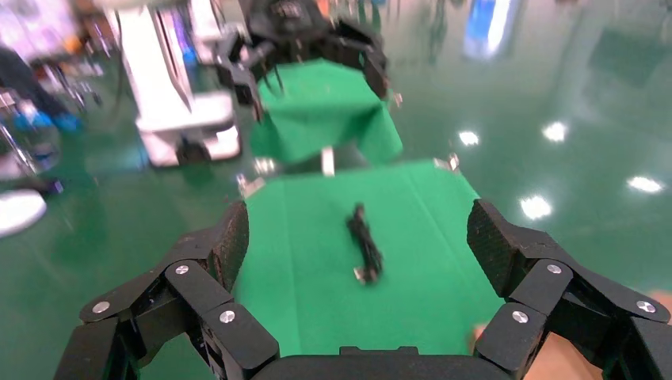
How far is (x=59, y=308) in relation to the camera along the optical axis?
0.553 m

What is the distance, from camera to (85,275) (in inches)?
23.63

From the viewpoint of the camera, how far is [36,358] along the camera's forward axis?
0.498m

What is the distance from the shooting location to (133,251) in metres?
0.640

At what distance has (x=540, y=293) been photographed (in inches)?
3.47
